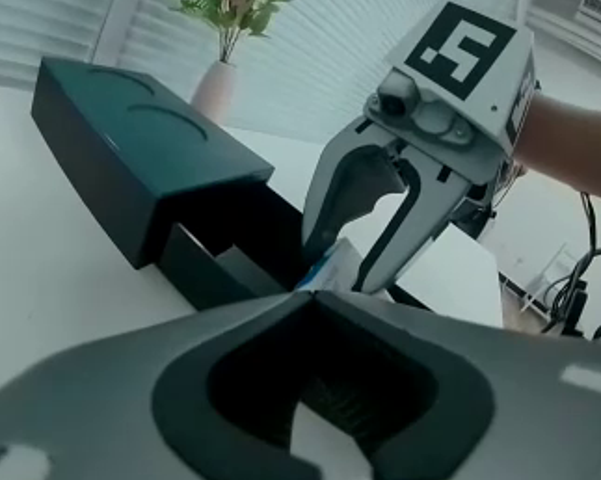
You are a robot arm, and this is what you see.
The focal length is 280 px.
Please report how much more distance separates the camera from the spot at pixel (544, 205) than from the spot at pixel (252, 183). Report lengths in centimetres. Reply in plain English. 224 cm, approximately.
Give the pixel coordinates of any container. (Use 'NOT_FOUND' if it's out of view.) (144, 144)
